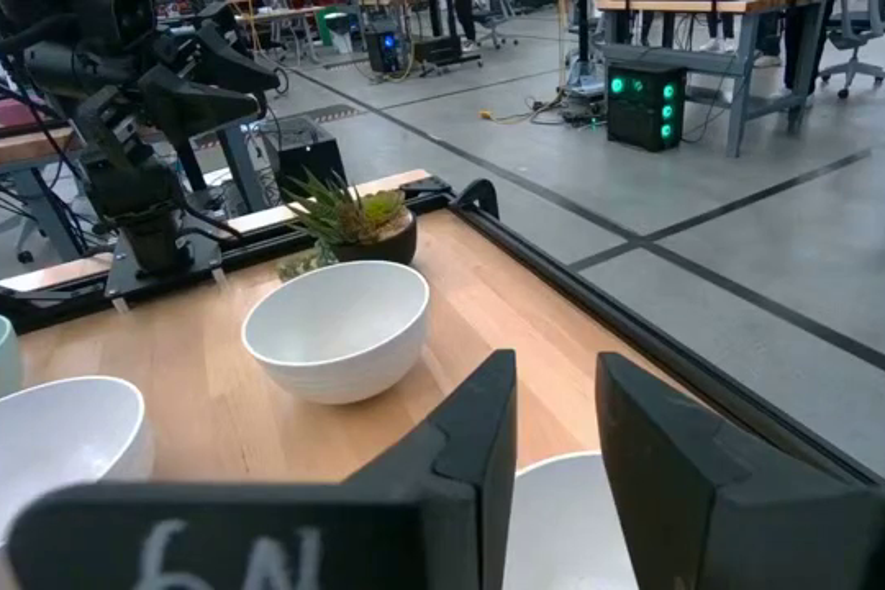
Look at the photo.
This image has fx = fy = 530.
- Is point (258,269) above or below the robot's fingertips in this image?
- Above.
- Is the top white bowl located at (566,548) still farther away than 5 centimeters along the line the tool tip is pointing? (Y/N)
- Y.
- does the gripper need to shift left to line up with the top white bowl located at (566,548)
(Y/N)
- N.
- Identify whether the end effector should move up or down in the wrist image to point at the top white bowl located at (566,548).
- Down.
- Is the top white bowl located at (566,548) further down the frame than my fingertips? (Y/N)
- Y.
